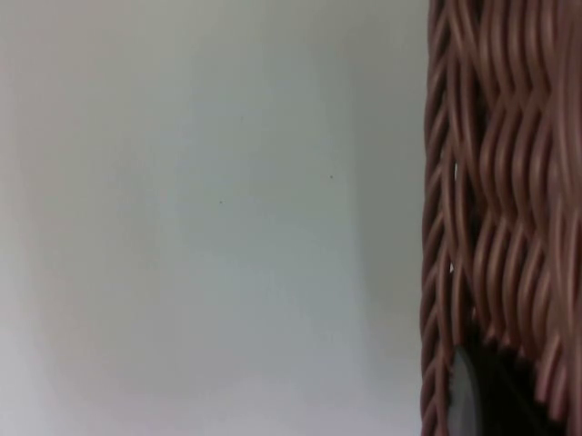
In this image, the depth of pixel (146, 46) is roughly 24.5 centimeters.
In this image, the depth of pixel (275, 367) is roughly 27.9 centimeters.
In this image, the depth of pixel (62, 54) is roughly 23.1 centimeters.
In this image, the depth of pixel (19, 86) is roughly 22.5 centimeters.
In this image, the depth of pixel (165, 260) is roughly 25.3 centimeters.
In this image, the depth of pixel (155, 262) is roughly 25.1 centimeters.
